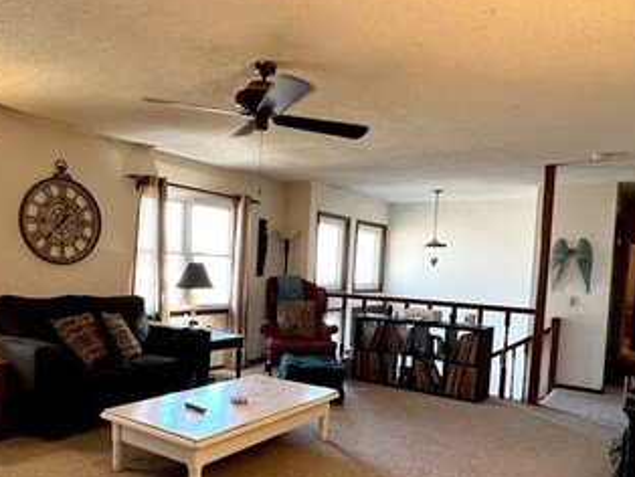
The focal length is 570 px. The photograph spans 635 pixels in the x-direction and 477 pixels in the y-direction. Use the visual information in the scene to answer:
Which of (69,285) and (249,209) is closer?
(69,285)

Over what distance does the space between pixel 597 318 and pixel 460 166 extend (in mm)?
2346

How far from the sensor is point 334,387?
16.7 feet

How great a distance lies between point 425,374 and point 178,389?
8.36ft

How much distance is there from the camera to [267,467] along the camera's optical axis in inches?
133

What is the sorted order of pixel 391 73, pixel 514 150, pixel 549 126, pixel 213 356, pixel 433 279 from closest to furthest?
pixel 391 73, pixel 549 126, pixel 514 150, pixel 213 356, pixel 433 279

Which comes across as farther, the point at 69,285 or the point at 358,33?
the point at 69,285

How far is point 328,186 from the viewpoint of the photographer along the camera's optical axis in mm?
7746

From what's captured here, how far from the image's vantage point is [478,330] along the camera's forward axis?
219 inches

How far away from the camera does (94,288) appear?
5.06 metres

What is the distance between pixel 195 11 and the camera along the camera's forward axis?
2579mm

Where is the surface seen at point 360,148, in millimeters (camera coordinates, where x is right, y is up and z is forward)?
(370, 785, 5314)

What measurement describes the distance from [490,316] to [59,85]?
7297mm

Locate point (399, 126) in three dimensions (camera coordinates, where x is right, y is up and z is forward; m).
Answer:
(0.60, 0.83, 4.52)

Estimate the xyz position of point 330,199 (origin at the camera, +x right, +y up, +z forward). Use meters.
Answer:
(0.15, 0.50, 7.87)

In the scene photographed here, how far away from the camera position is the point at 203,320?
628 cm

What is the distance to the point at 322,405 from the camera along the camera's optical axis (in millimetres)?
3752

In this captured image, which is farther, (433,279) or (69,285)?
(433,279)

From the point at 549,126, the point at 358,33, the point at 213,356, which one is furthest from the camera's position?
the point at 213,356

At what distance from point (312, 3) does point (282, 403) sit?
89.2 inches

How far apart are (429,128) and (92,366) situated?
3.12m

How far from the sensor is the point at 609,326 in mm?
6810

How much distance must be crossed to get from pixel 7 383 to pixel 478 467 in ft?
10.5
